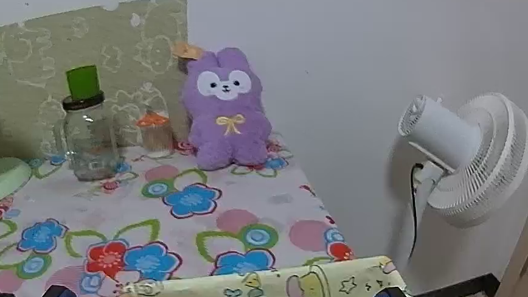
> In image pixels, stepping by dx = x of the purple plush minus x of the green lid moves you which way, right or left?
right
> Pulling the green lid toward the side edge of the photo it's farthest from: right or left?
right
